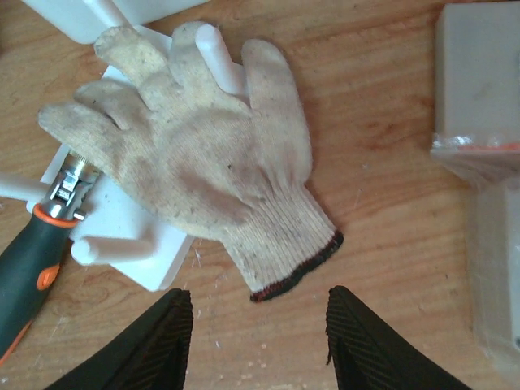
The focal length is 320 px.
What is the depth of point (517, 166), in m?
0.16
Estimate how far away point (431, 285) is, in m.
0.18
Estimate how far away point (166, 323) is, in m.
0.07
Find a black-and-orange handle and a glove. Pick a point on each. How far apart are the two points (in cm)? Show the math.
Black-and-orange handle: at (31, 259), depth ≈ 19.2 cm
Glove: at (217, 164), depth ≈ 20.1 cm
Offset in the image plane ≈ 12.8 cm
Depth offset = 20.1 - 19.2 = 0.9 cm
Distance = √(offset in the image plane² + depth offset²) = √(12.8² + 0.9²) = 12.8 cm
